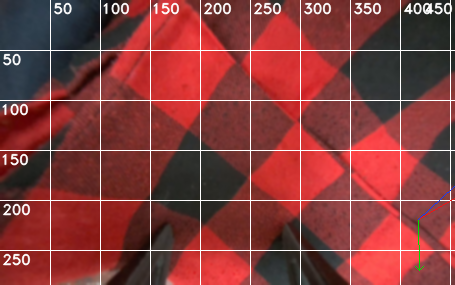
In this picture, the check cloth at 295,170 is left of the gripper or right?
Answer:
right
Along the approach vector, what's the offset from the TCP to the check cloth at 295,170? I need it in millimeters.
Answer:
6
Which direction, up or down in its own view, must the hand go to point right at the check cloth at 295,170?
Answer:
up
